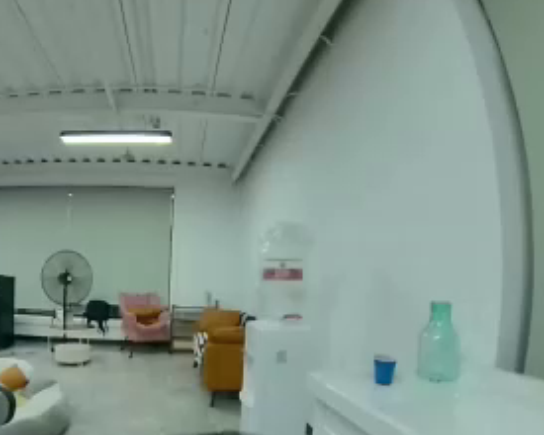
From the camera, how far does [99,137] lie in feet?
9.400

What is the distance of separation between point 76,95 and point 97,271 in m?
2.700

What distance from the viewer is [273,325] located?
54.11 inches

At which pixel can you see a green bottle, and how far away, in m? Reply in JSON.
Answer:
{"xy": [440, 341], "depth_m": 0.813}

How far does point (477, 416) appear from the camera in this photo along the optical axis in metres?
0.508

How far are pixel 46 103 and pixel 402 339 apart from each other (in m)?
3.617

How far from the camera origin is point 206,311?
3.776m

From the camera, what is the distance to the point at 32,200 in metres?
4.057

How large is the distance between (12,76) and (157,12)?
5.420ft

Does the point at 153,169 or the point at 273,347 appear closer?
the point at 273,347

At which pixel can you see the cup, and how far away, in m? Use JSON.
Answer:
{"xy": [382, 372], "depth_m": 0.767}

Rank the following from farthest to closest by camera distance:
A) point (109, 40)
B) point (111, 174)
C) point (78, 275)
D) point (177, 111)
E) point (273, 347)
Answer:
point (111, 174)
point (78, 275)
point (177, 111)
point (109, 40)
point (273, 347)

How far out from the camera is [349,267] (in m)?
1.655

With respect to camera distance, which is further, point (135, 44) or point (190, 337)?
point (190, 337)

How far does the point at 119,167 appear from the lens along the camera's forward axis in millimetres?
4532

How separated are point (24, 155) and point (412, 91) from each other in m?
5.155

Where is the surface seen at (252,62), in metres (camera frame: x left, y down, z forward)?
(0.142, -1.402, 2.656)

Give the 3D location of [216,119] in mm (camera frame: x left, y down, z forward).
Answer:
(629, -1179, 3547)

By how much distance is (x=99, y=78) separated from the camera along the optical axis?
2585mm
